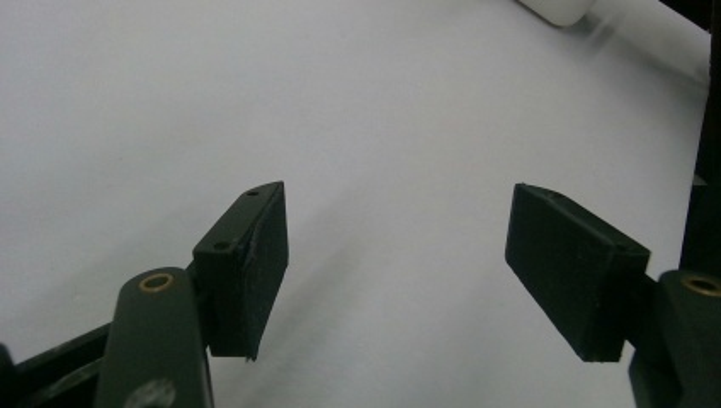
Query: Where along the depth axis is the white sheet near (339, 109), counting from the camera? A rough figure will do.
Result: approx. 203 mm
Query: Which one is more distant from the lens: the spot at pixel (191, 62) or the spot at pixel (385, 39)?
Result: the spot at pixel (385, 39)
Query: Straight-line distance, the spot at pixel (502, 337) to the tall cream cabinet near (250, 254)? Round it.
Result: no tall cream cabinet in this image
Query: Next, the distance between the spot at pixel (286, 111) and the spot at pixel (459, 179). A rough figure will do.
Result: approx. 100 mm
